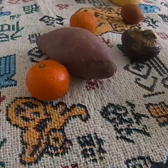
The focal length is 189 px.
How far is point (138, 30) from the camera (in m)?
0.17
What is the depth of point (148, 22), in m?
0.24
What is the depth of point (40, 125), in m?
0.13
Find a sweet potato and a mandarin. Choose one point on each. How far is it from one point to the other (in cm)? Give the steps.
Sweet potato: at (77, 52), depth ≈ 14.0 cm
Mandarin: at (48, 80), depth ≈ 13.4 cm
Gap in the image plane ≈ 3.1 cm
Depth gap = 14.0 − 13.4 = 0.6 cm
Distance = √(gap in the image plane² + depth gap²) = √(3.1² + 0.6²) = 3.2 cm
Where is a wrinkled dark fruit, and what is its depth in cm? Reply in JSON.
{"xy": [140, 43], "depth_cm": 16.6}
